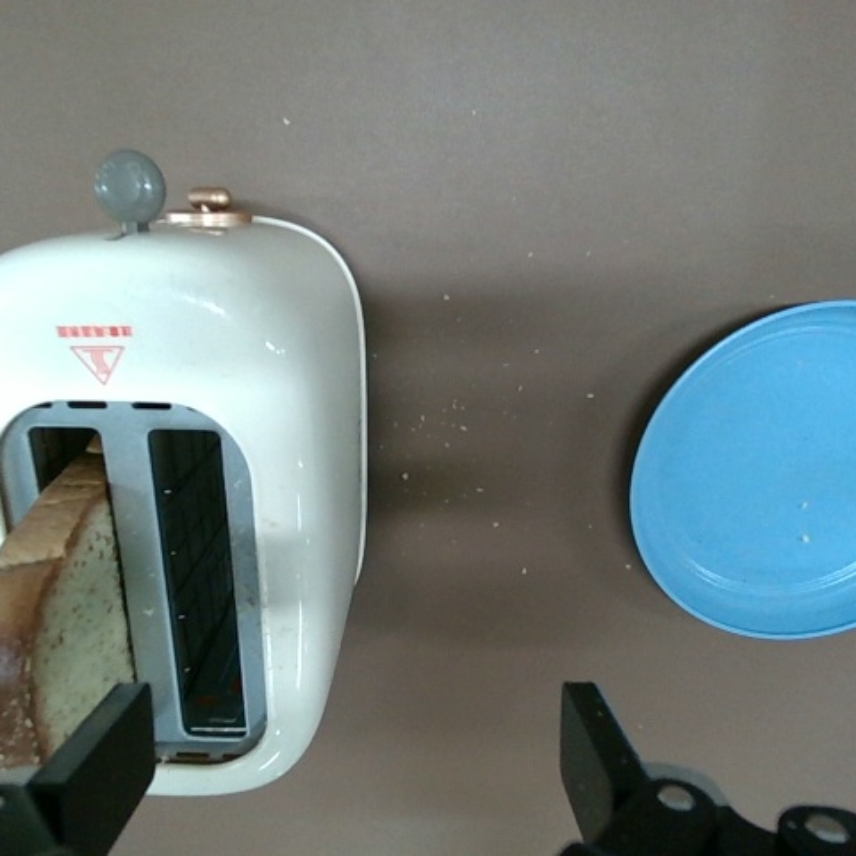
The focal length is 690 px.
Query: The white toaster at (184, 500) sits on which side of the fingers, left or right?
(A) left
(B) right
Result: (A) left
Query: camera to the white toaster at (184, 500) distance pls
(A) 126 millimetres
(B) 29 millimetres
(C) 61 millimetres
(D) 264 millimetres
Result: (D) 264 millimetres
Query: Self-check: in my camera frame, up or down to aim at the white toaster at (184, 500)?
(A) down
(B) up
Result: (B) up
